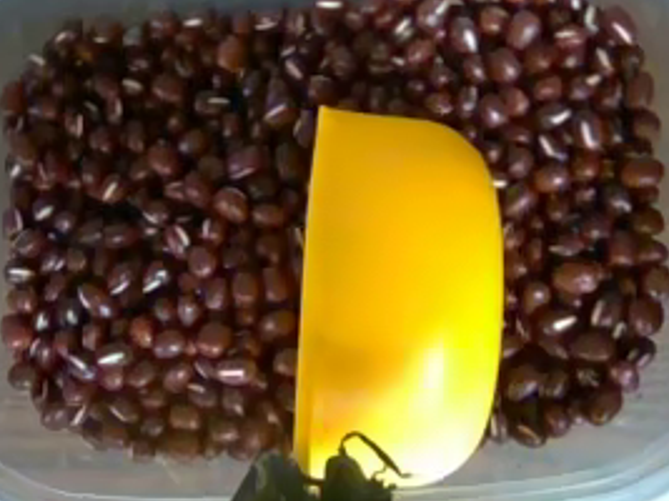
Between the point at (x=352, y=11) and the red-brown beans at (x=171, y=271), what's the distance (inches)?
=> Around 2.6 in, point to point.
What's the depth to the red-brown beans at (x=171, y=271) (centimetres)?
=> Looks like 16.8 cm.
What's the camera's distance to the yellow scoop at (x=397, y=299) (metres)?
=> 0.104 m.
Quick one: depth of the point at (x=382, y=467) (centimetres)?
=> Roughly 10.6 cm from the viewpoint.
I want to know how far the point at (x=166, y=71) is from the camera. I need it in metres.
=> Estimated at 0.171 m.
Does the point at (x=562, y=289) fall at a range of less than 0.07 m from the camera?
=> no
